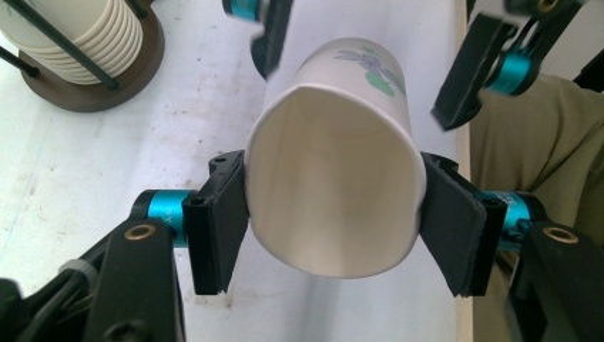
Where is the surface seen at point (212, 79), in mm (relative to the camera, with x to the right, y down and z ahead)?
(-69, -71, 237)

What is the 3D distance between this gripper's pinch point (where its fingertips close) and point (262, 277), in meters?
0.109

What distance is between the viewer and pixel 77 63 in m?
0.203

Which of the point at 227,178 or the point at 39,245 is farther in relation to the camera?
the point at 39,245

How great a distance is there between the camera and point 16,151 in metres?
0.226

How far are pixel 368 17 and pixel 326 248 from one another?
21.5 centimetres

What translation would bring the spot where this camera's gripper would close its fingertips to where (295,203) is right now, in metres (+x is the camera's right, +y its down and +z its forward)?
(-0.012, 0.003, -0.009)

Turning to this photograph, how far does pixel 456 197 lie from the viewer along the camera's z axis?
7.9 cm

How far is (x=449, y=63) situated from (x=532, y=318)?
0.213 meters

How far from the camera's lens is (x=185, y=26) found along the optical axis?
251mm

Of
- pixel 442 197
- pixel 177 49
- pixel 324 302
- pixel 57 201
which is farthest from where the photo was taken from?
pixel 177 49

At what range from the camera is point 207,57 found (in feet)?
0.796

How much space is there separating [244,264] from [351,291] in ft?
0.230

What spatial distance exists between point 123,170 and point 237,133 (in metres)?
0.085

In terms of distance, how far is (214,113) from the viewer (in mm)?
230

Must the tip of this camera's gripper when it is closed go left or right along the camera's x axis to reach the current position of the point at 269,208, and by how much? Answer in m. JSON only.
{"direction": "left", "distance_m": 0.020}

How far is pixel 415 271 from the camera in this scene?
0.643 ft

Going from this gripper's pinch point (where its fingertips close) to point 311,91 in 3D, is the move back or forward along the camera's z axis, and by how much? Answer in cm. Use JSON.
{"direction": "back", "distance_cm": 3.1}

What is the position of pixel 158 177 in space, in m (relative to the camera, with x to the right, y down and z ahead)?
(-0.101, 0.004, 0.218)

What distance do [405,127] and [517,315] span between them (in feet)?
0.167

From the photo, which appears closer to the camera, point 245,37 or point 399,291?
point 399,291

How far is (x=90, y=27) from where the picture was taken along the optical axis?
0.190 meters

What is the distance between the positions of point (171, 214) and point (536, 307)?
88mm

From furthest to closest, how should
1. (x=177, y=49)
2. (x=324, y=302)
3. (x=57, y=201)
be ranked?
(x=177, y=49)
(x=57, y=201)
(x=324, y=302)

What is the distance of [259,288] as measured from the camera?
0.196 m

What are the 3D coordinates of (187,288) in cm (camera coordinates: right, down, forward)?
(-7.4, 7.5, 19.7)
